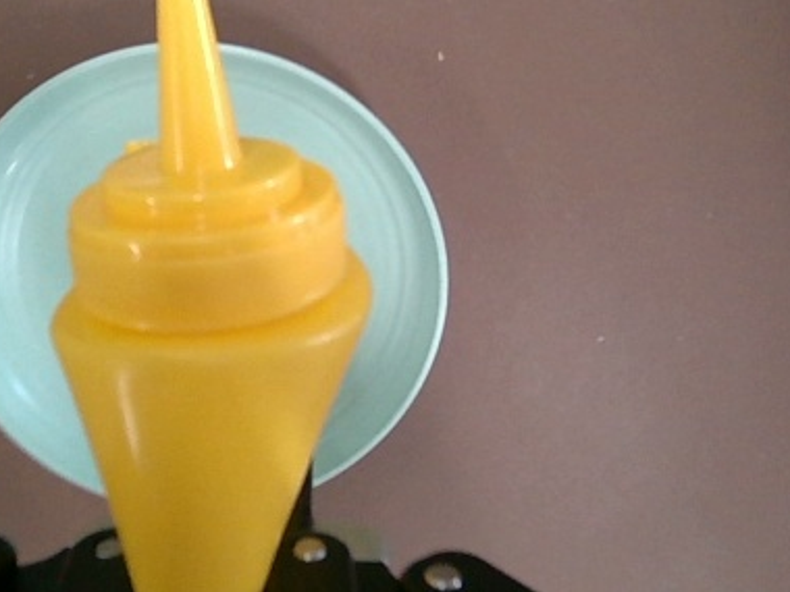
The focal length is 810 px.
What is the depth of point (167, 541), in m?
0.104
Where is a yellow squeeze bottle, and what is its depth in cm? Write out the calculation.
Position in the image: (206, 329)
Edge pixels: (72, 288), (344, 374)
Span in pixels = sqrt((344 - 72)^2 + (374 - 288)^2) = 285 px
Real span ≈ 3.8 cm
Depth = focal length * real span / span in pixels = 810 * 3.8 / 285 = 10.8 cm
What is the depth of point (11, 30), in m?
0.311
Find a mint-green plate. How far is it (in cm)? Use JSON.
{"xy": [3, 237], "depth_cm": 32.0}
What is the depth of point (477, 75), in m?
0.327
